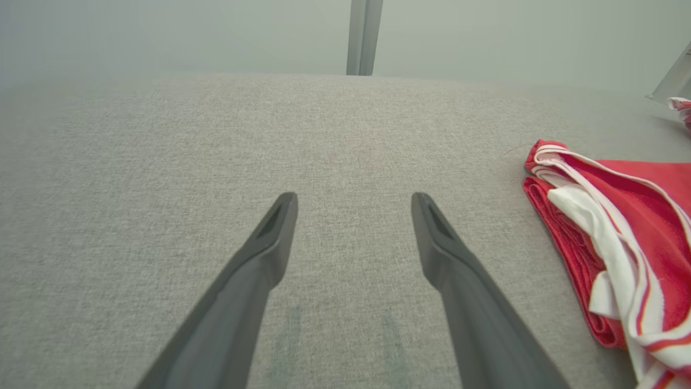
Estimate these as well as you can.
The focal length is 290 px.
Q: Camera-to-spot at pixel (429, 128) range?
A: 0.276 meters
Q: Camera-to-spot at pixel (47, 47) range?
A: 0.551 meters
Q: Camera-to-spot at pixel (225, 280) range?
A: 0.069 meters
